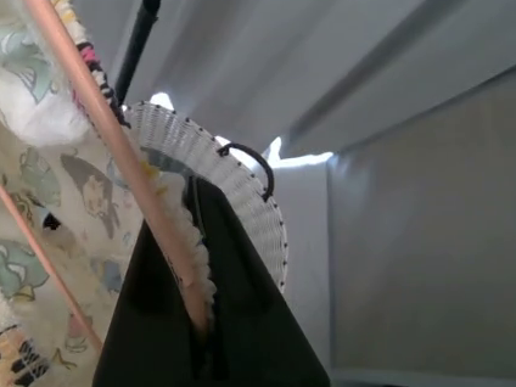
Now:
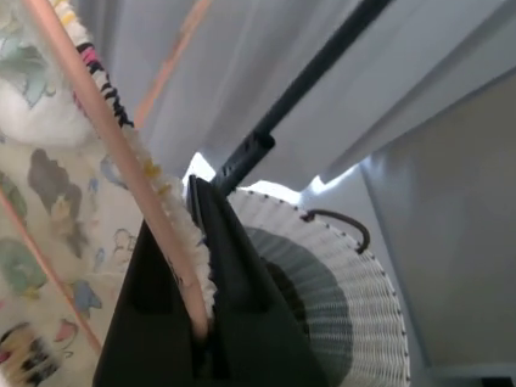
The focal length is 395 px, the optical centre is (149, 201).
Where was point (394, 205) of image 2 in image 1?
[347, 203]
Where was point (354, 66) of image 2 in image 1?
[307, 13]
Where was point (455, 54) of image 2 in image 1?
[410, 25]
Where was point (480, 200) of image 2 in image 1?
[422, 205]
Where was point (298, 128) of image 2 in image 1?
[253, 80]
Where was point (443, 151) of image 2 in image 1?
[403, 155]
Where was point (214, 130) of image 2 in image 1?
[172, 65]
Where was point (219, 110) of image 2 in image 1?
[177, 39]
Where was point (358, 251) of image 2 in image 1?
[266, 194]
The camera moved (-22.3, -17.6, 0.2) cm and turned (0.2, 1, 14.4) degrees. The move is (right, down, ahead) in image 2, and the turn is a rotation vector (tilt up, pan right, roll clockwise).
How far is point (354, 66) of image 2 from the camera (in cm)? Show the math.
Match in image 1: (307, 13)
Lens distortion: small
Without the rotation = (307, 13) rotated by (-0.2, -1, -14.4) degrees = (248, -17)
Disparity in x = 248 - 354 = -106 px
Pixels from centre = 248 - 149 = 99 px
Depth = (focal length × move right - pixels from centre × move ahead) / disparity = (395 × (-22.3) - 99 × 0.2) / (-106) = (-8808.5 - 19.8) / (-106) = -8828.3 / (-106) = 83.3 cm
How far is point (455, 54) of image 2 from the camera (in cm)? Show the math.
Match in image 1: (410, 25)
Lens distortion: too large to triangulate
Depth ≈ 81.3 cm
